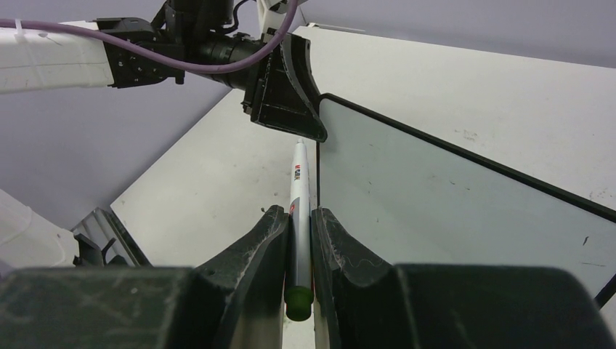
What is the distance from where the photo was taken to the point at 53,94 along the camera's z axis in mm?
592

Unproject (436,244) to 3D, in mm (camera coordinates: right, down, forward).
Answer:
(138, 74, 331)

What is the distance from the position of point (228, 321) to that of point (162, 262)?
0.60 meters

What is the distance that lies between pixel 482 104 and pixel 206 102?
63.4cm

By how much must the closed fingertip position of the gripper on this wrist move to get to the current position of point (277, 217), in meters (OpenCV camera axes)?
(-0.008, -0.002, -0.027)

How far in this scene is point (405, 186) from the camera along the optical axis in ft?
1.03

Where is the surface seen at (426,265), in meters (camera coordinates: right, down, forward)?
(0.013, 0.010, 0.033)

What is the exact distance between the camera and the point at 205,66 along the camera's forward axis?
1.091 feet

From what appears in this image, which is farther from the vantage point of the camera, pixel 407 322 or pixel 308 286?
pixel 308 286

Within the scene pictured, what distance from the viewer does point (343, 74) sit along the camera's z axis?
71.3cm

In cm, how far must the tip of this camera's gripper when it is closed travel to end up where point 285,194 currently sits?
41.7

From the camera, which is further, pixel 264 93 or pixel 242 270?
pixel 264 93

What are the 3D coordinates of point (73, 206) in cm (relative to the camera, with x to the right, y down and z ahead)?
(-51.8, 7.3, 69.6)

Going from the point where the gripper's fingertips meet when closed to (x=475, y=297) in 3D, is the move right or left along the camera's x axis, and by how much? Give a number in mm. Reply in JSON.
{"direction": "right", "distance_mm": 20}

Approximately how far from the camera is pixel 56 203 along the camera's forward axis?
0.67 metres

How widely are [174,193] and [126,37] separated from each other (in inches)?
16.35

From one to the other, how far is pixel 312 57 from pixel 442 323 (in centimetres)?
83.2

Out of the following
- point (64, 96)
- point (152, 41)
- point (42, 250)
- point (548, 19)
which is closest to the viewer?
point (152, 41)

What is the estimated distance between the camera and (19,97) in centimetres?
56.1

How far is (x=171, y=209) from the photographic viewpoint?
64.8 cm

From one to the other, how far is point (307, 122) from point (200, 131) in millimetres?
502

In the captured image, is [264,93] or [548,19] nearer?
[264,93]

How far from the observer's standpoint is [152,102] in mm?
726

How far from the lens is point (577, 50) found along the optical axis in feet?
1.68

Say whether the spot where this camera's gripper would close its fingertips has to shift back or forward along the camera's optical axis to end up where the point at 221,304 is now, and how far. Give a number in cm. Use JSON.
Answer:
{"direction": "back", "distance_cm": 10.8}

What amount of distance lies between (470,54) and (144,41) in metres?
0.57

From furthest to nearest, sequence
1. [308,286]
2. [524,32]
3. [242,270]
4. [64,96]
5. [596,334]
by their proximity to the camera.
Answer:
[64,96], [524,32], [308,286], [242,270], [596,334]
